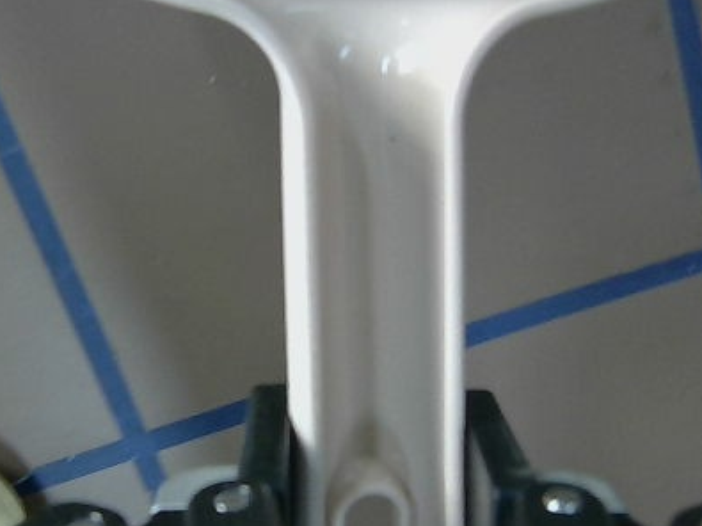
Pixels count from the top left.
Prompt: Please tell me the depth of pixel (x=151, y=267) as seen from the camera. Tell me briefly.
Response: Depth: 28.8cm.

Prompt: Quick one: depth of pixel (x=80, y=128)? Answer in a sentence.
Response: Pixel (x=80, y=128) sits about 27.3cm away.

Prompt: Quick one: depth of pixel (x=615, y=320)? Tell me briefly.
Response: 31.8cm, roughly.

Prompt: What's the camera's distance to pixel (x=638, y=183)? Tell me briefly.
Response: Roughly 30.8cm from the viewpoint.

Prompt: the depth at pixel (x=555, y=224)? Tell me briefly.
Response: Around 30.6cm.

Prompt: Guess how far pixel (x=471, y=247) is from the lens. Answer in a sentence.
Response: The camera is 30.4cm from pixel (x=471, y=247).

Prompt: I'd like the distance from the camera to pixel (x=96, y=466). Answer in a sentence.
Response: That's 30.2cm.

